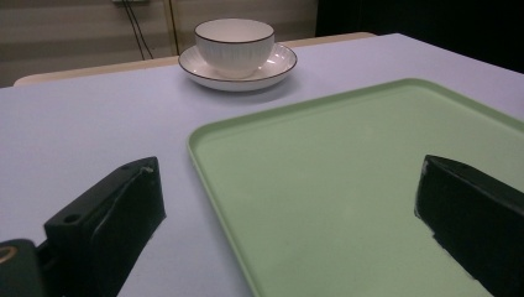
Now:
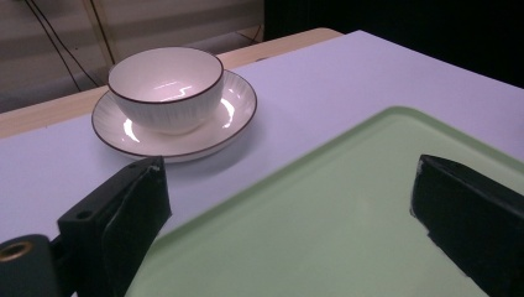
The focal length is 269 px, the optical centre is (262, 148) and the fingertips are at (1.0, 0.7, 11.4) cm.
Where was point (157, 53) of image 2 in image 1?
[227, 21]
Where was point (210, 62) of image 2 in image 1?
[265, 27]
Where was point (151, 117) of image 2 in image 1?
[221, 54]
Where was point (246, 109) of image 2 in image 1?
[287, 63]
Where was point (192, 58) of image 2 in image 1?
[252, 25]
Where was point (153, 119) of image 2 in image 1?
[222, 56]
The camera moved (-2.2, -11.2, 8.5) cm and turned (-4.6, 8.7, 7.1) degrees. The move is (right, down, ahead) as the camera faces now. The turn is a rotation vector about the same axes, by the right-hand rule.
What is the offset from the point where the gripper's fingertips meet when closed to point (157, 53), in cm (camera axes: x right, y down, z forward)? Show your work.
In image 1: (227, 21)
Lens distortion: small
Without the rotation = (227, 21) rotated by (4.6, -8.7, -7.1) degrees = (163, -3)
Parallax in y = -3 − 53 = -56 px
Pixels from centre = -3 − 148 = -151 px
Depth = (focal length × move down − pixels from centre × move ahead) / parallax = (269 × (-11.2) − (-151) × 8.5) / (-56) = (-3012.8 − (-1283.5)) / (-56) = -1729.3 / (-56) = 30.9 cm
Right of the camera = (x − centre x) × depth / focal length = (157 − 262) × 30.9 / 269 = -12.1 cm
Down from the camera = (y − centre y) × depth / focal length = (53 − 148) × 30.9 / 269 = -10.9 cm
From the fingertips = (right, down, depth) − fingertips = (-12.1, -10.9, 30.9) − (1.0, 0.7, 11.4) = (-13.1, -11.6, 19.5) cm
Would closing now pinch that exact spot? no
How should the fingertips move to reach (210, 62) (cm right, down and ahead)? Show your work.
In image 1: (265, 27)
Lens distortion: small
Without the rotation = (265, 27) rotated by (4.6, -8.7, -7.1) degrees = (206, 1)
Parallax in y = 1 − 62 = -61 px
Pixels from centre = 1 − 148 = -147 px
Depth = (focal length × move down − pixels from centre × move ahead) / parallax = (269 × (-11.2) − (-147) × 8.5) / (-61) = (-3012.8 − (-1249.5)) / (-61) = -1763.3 / (-61) = 28.9 cm
Right of the camera = (x − centre x) × depth / focal length = (210 − 262) × 28.9 / 269 = -5.6 cm
Down from the camera = (y − centre y) × depth / focal length = (62 − 148) × 28.9 / 269 = -9.2 cm
From the fingertips = (right, down, depth) − fingertips = (-5.6, -9.2, 28.9) − (1.0, 0.7, 11.4) = (-6.6, -9.9, 17.5) cm
Would closing now pinch that exact spot? no
